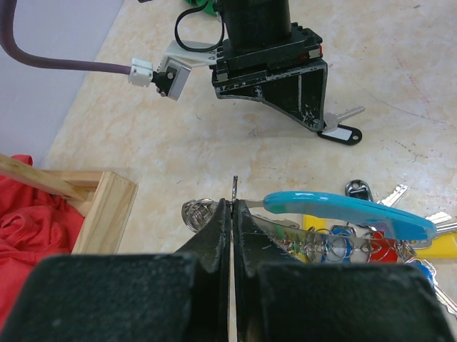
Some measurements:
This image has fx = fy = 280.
(1) Report the distance the key located at x=332, y=120 lies ahead of the fingertips along the gripper's heading. Use mm.
Solution: 165 millimetres
(2) How far does the key located at x=332, y=120 sit to either side of the jaws, in mm?
Solution: 110 millimetres to the right
